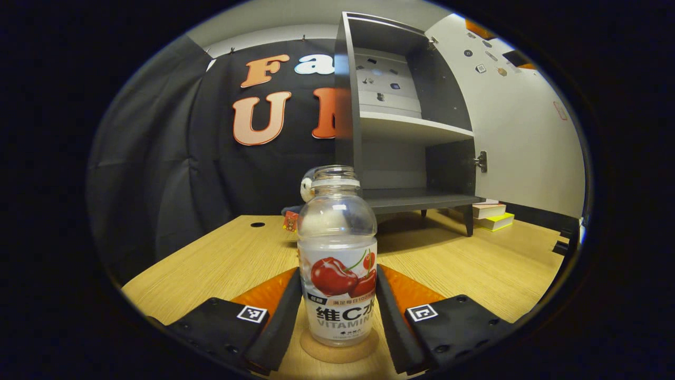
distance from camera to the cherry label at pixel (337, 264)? 0.098 m
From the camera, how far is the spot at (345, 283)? 0.096 m
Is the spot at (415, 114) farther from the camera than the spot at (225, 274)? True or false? True
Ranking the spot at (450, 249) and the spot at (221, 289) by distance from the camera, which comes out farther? The spot at (450, 249)
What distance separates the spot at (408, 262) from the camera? 0.318 m
